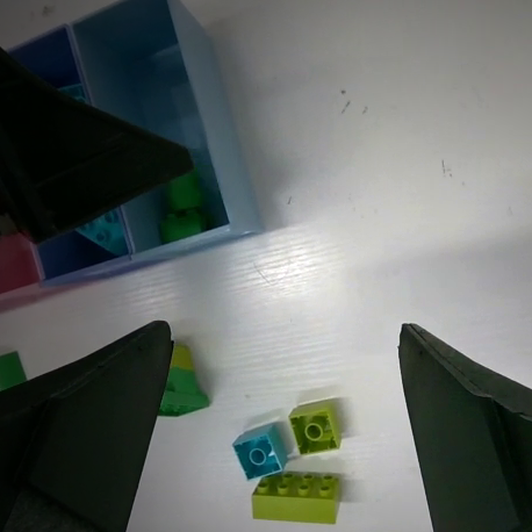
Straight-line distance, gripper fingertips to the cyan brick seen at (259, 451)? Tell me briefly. 23.4 centimetres in a straight line.
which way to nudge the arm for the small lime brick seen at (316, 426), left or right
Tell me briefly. right
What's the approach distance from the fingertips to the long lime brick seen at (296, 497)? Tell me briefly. Roughly 0.9 centimetres ahead of the tips.
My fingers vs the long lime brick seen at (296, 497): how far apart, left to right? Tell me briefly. Should be 0.3 centimetres to the right.
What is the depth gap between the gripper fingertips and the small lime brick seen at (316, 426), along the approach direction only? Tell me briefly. 5.4 centimetres from the fingertips.
